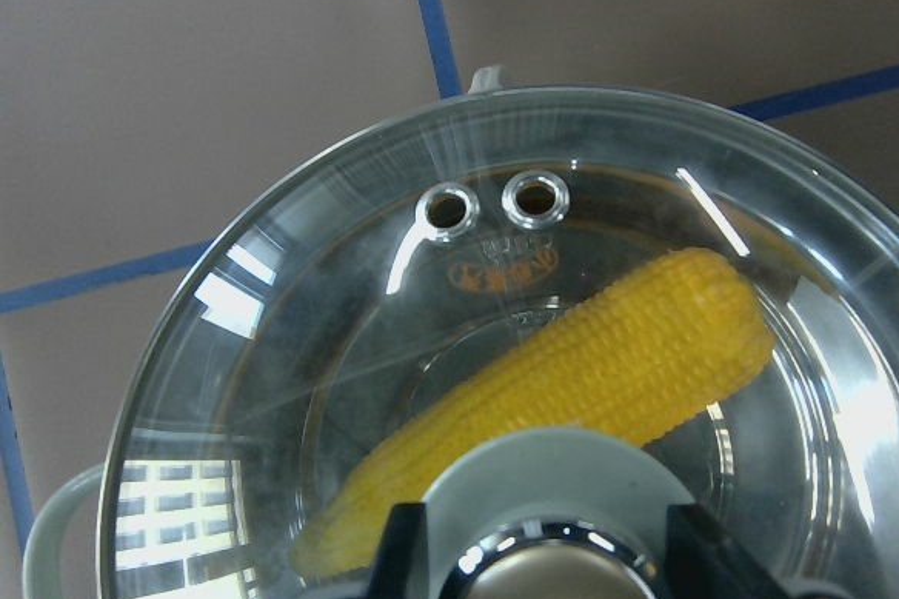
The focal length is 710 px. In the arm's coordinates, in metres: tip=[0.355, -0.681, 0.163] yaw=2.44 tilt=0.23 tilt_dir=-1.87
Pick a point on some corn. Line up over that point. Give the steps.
Corn: at (665, 344)
Where the gripper would land: (550, 538)
Gap right in the image ≈ 0.035 m
Gap up in the image ≈ 0.044 m
Image right, in the arm's axes = (cos(yaw), sin(yaw)) = (cos(2.44), sin(2.44)) = (-0.764, 0.645)
Image up, in the arm's axes = (-sin(yaw), cos(yaw)) = (-0.645, -0.764)
Move = gap right × image right + gap up × image up = 0.035 × (-0.764, 0.645) + 0.044 × (-0.645, -0.764) = (-0.055, -0.011) m
Goal = tip + move = (0.355, -0.681) + (-0.055, -0.011) = (0.300, -0.692) m
Length of the move = √((-0.055)² + (-0.011)²) = 0.056 m
Lined up already (within 0.02 m)? 0.056 ≥ 0.02, so no
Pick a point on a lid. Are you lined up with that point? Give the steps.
Lid: at (220, 451)
Where the gripper would land: (550, 538)
Gap right in the image ≈ -0.098 m
Gap up in the image ≈ 0.014 m
Image right, in the arm's axes = (cos(yaw), sin(yaw)) = (cos(2.44), sin(2.44)) = (-0.764, 0.645)
Image up, in the arm's axes = (-sin(yaw), cos(yaw)) = (-0.645, -0.764)
Move = gap right × image right + gap up × image up = -0.098 × (-0.764, 0.645) + 0.014 × (-0.645, -0.764) = (0.066, -0.074) m
Goal = tip + move = (0.355, -0.681) + (0.066, -0.074) = (0.421, -0.755) m
Length of the move = √(0.066² + (-0.074)²) = 0.099 m
Lined up (within 0.02 m)? 0.099 ≥ 0.02, so no
